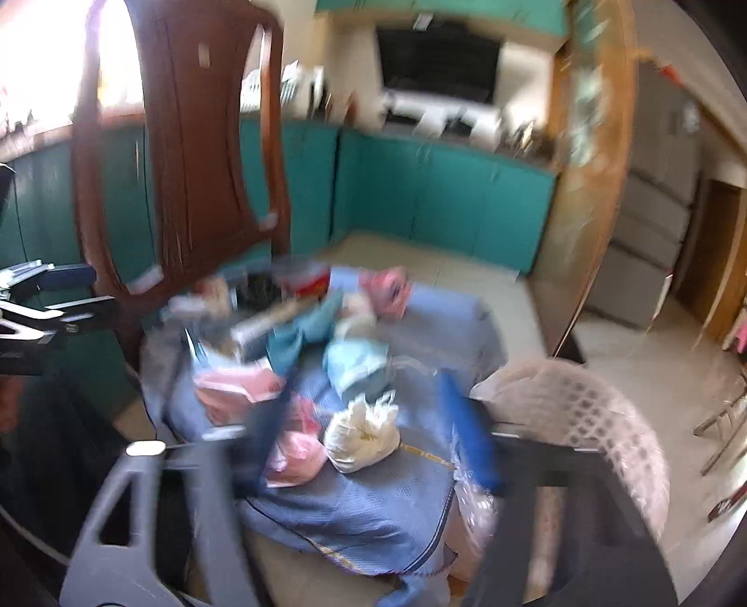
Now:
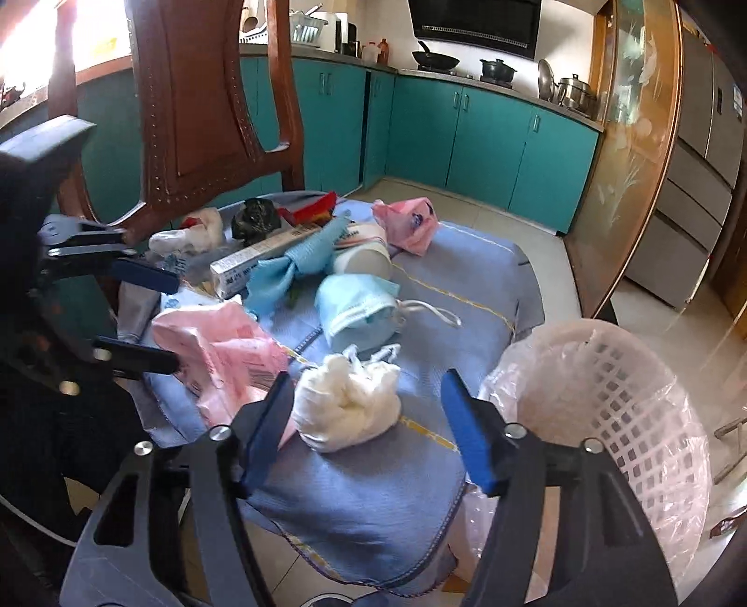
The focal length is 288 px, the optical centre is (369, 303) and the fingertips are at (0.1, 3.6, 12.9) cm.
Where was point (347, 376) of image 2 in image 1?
[364, 416]
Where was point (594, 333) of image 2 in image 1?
[542, 369]
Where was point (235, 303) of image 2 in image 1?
[264, 366]
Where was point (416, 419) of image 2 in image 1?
[411, 443]
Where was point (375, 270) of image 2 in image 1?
[368, 336]
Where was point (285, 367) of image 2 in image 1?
[311, 414]
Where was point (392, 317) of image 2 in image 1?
[386, 372]
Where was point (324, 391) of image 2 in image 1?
[352, 427]
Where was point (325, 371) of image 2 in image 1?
[351, 413]
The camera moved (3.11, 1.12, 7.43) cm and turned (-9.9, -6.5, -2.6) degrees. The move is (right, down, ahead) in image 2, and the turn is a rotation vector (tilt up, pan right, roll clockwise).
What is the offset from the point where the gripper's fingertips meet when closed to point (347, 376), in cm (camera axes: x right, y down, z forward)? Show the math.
Same point in image 1: (364, 416)
Lens distortion: small
Corrected for the turn = (364, 416) rotated by (9.9, 6.5, 2.6) degrees = (392, 362)
Shift in x = 392 - 347 = 45 px
Pixels from centre = 392 - 369 = 23 px
Depth = (focal length × move right - pixels from centre × move ahead) / shift = (288 × 3.11 - 23 × 7.43) / 45 = (895.68 - 170.89) / 45 = 724.79 / 45 = 16.1 cm
Right of the camera = (x - centre x) × depth / focal length = (347 - 369) × 16.1 / 288 = -1.2 cm
Down from the camera = (y - centre y) × depth / focal length = (376 - 303) × 16.1 / 288 = 4.1 cm
Offset = (right, down, depth) - fingertips = (-1.2, 4.1, 16.1) - (0.1, 3.6, 12.9) = (-1.3, 0.5, 3.2) cm
If I closed now, would that point be between the fingertips? no
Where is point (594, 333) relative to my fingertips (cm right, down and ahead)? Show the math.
Same point in image 1: (542, 369)
Lens distortion: too large to triangulate
Depth ≈ 20.0 cm
Right of the camera ≈ 20.3 cm
Down from the camera ≈ 2.7 cm
Offset = (right, down, depth) - fingertips = (20.3, 2.7, 20.0) - (0.1, 3.6, 12.9) = (20.2, -0.9, 7.1) cm
If I closed now, would that point be between the fingertips? no
